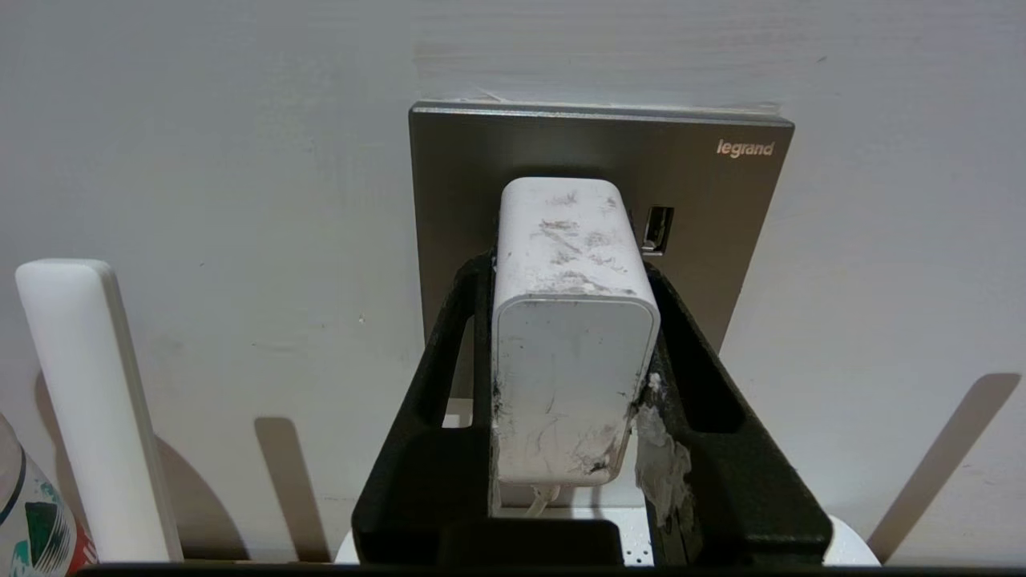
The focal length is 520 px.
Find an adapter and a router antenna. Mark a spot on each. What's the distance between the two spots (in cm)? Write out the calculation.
Adapter: at (573, 320), depth ~ 9.6 cm
Router antenna: at (89, 401), depth ~ 9.2 cm
Difference across the image ~ 8.8 cm
Depth difference = 9.6 - 9.2 = 0.4 cm
Distance = sqrt(difference across the image**2 + depth difference**2) = sqrt(8.8**2 + 0.4**2) = 8.8 cm
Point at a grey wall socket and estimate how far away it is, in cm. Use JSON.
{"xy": [472, 175], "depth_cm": 12.3}
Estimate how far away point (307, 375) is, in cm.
16.9
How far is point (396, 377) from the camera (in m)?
0.170
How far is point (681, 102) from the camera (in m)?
0.122
